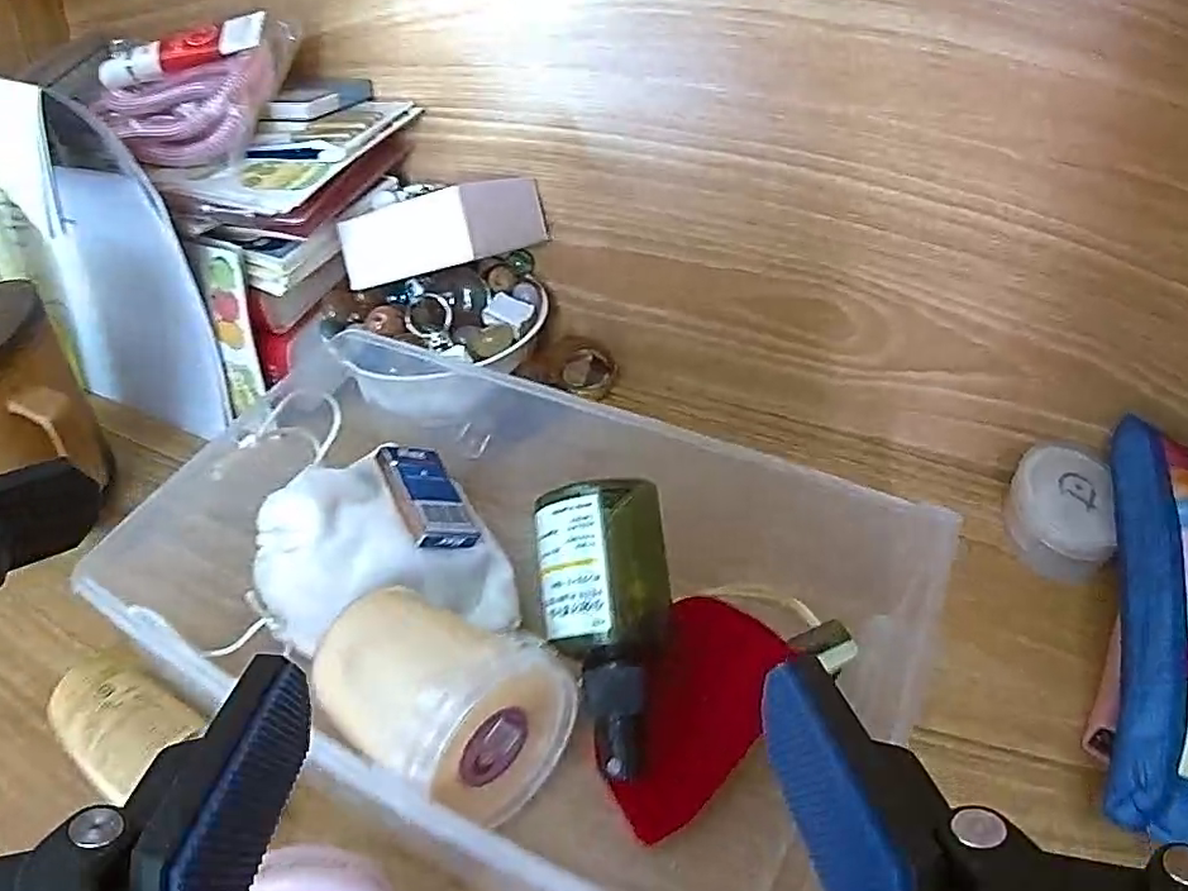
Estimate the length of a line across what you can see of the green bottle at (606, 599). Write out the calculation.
Physical span ~ 9.5 cm
Endpoints: (593, 481), (626, 779)
Span in the image = sqrt((626 - 593)**2 + (779 - 481)**2) = 300 px
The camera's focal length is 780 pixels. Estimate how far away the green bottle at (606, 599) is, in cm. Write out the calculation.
Depth = focal length * physical span / span in the image = 780 * 9.5 / 300 = 24.7 cm
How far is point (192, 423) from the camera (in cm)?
39.8
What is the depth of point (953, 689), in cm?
26.7
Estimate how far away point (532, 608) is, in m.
0.307
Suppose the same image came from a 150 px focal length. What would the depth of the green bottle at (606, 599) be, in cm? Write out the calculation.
Depth = focal length * physical span / span in the image = 150 * 9.5 / 300 = 4.8 cm
